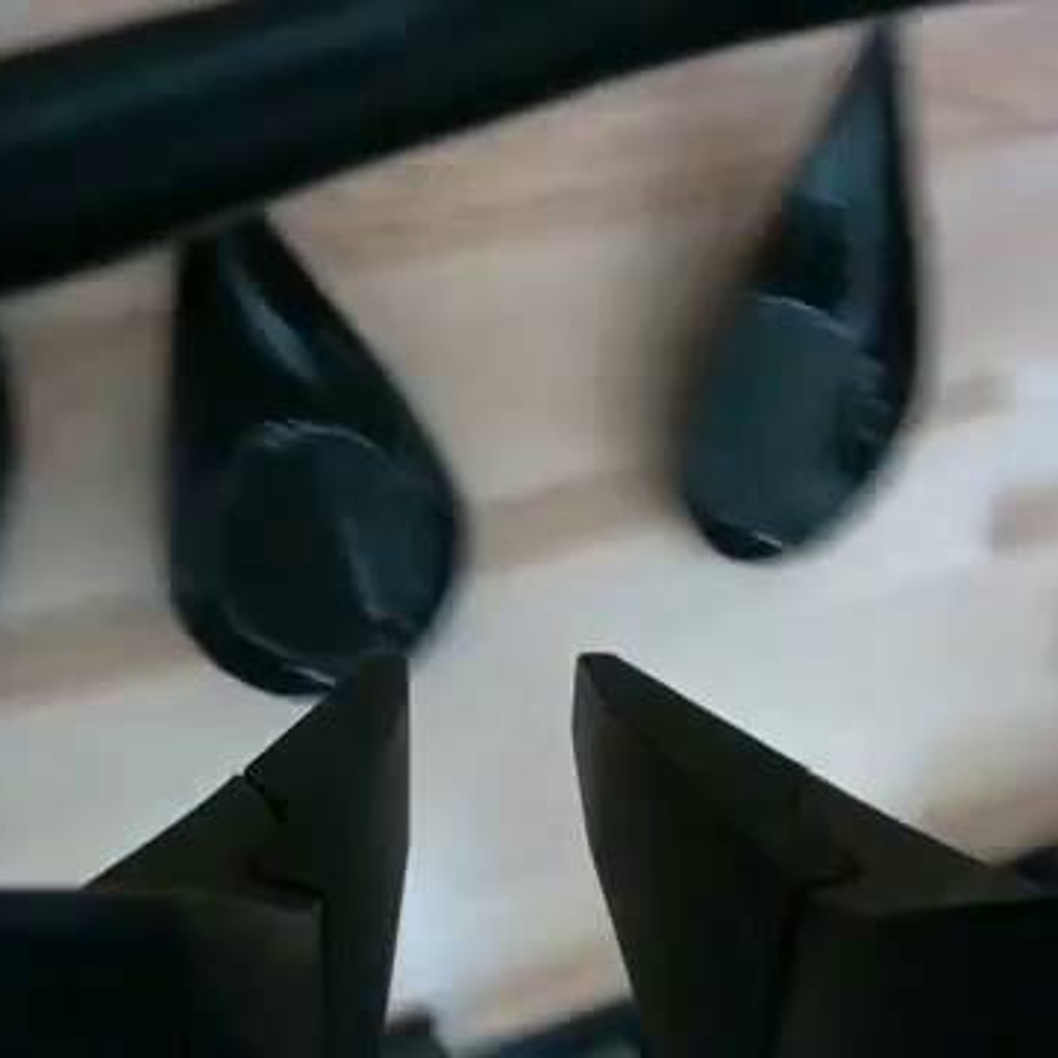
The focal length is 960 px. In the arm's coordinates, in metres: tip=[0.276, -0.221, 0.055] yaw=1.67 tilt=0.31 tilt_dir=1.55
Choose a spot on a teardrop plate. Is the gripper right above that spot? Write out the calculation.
Teardrop plate: pixel (304, 530)
Going straight down, the gripper lands at: (365, 525)
Gap right in the picture ≈ -0.011 m
Gap up in the picture ≈ 0.000 m
Picture right, in the arm's axes = (cos(yaw), sin(yaw)) = (cos(1.67), sin(1.67)) = (-0.099, 0.995)
Picture up, in the arm's axes = (-sin(yaw), cos(yaw)) = (-0.995, -0.099)
Move = gap right * picture right + gap up * picture up = -0.011 * (-0.099, 0.995) + 0.000 * (-0.995, -0.099) = (0.001, -0.011) m
Goal = tip + move = (0.276, -0.221) + (0.001, -0.011) = (0.277, -0.232) m
Length of the move = sqrt(0.001^2 + (-0.011)^2) = 0.011 m
Lined up (within 0.02 m)? 0.011 < 0.02, so yes
